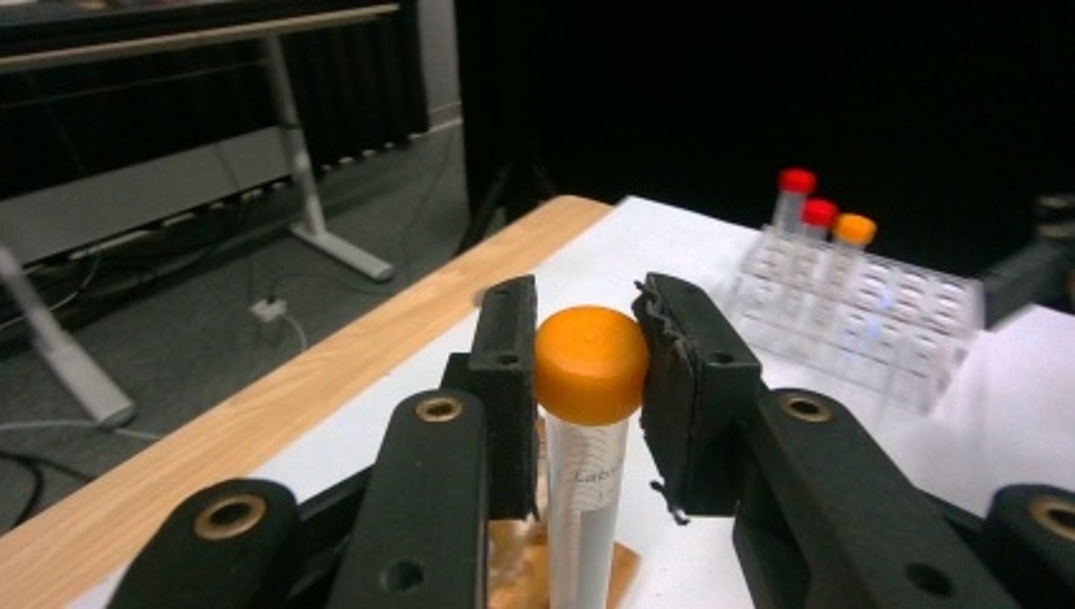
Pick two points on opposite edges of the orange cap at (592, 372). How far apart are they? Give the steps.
Real size ≈ 1.9 cm
Opposite edges: (592, 308), (592, 425)
Size in the image = 425 - 308 = 117 px
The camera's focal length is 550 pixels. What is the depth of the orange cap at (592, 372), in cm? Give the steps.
Distance from the camera = focal length * real size / size in the image = 550 * 1.9 / 117 = 8.9 cm
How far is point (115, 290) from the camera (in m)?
1.579
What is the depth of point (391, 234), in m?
1.882
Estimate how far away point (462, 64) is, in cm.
139.0
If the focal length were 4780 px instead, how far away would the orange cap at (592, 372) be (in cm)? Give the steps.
Distance from the camera = focal length * real size / size in the image = 4780 * 1.9 / 117 = 77.6 cm
